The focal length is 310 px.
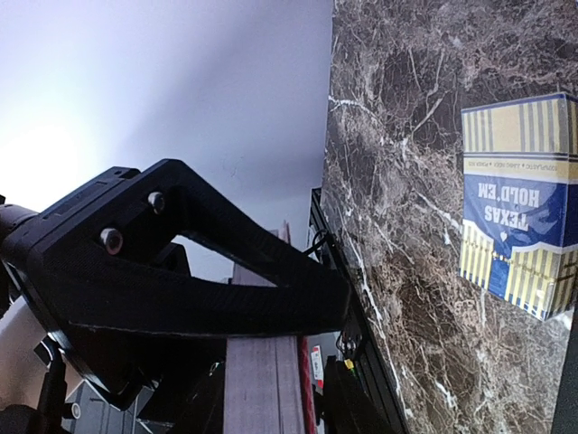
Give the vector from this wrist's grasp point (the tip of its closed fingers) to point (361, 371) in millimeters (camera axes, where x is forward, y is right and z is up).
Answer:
(269, 106, -150)

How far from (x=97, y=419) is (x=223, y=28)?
319.3 centimetres

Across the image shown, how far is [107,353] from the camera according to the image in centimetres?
8.9

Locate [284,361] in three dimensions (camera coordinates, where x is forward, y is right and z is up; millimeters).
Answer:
(66, 1, -33)

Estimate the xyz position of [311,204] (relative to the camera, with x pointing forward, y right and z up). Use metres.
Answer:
(0.592, 0.059, 0.024)

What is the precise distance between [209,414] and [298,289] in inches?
1.48

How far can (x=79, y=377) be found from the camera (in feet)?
0.336

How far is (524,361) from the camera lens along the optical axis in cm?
11.4

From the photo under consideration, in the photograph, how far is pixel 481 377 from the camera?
14.6 cm

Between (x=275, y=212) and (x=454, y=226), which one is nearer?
(x=454, y=226)

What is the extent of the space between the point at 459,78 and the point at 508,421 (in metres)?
0.206

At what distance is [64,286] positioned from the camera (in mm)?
61

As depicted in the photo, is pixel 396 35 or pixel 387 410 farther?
pixel 387 410

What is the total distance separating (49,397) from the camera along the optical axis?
0.230 feet

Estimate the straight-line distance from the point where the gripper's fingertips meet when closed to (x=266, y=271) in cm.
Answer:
3.8

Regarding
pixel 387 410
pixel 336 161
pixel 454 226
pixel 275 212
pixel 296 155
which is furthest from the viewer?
pixel 275 212

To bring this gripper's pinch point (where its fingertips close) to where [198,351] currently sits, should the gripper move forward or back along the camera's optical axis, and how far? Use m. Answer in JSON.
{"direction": "forward", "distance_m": 0.046}

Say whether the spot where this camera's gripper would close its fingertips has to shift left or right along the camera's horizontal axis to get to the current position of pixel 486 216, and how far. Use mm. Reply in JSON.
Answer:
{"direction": "right", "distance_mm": 100}

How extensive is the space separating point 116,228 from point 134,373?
0.229ft

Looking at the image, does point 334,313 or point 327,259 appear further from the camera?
point 327,259

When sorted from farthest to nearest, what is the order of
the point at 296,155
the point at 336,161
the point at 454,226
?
1. the point at 296,155
2. the point at 336,161
3. the point at 454,226

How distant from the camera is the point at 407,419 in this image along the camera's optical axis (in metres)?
0.233

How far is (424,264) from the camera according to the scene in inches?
8.70

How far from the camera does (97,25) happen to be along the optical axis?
346 mm

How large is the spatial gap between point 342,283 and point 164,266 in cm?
6.0

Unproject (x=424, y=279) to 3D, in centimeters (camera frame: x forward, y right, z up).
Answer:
(22.1, 11.2, -4.9)

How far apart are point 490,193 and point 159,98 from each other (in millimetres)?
453
